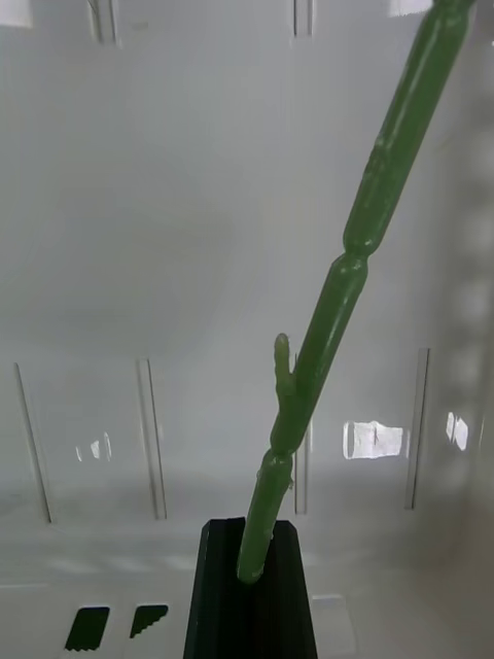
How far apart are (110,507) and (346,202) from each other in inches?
6.11

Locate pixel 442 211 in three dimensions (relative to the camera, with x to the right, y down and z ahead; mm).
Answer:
(68, -41, 137)

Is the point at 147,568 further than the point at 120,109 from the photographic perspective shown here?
Yes

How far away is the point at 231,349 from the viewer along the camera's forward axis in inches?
6.02

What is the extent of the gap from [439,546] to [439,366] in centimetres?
8.2

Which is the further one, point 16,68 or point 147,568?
point 147,568

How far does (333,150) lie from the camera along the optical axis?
0.441 feet

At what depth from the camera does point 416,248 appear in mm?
141

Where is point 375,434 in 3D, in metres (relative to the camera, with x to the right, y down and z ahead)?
(0.054, 0.042, 0.162)

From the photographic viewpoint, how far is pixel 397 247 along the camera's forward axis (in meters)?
0.14

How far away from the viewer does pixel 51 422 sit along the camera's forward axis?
0.530 ft

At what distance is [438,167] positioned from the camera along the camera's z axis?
0.440 feet

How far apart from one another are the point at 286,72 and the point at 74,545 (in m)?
0.20

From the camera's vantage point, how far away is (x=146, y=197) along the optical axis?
139 millimetres

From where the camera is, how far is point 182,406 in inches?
6.28

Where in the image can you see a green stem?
(350, 278)

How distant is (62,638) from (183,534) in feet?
0.20
